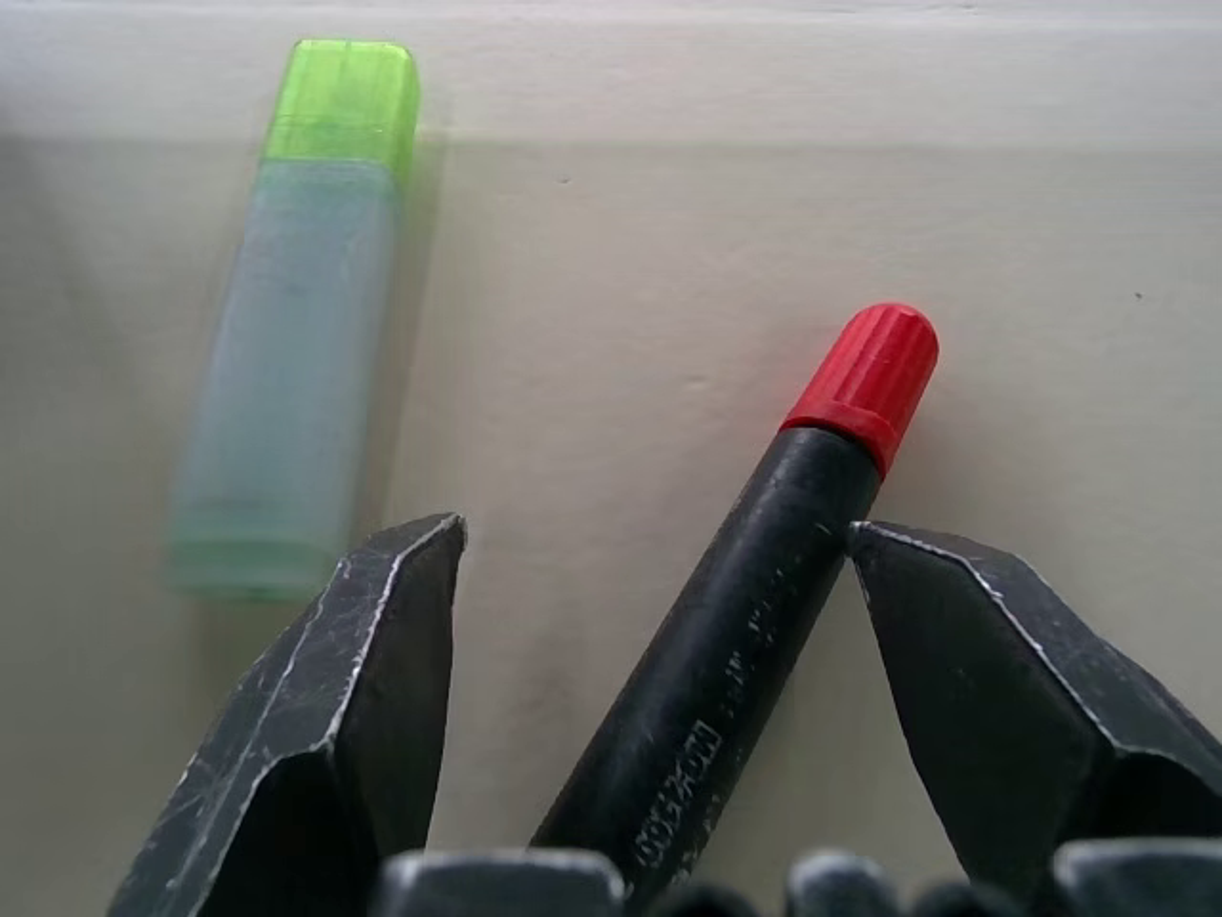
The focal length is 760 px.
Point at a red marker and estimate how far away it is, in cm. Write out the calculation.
Location: (762, 575)
Edge pixels: (699, 564), (808, 628)
Size in pixels = √((808 − 699)² + (628 − 564)²) = 126 px
True size ≈ 1.8 cm
Distance from the camera = focal length × true size / size in pixels = 760 × 1.8 / 126 = 10.9 cm
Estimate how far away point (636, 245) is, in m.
0.150
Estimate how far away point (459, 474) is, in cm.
12.4
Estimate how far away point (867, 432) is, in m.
0.118
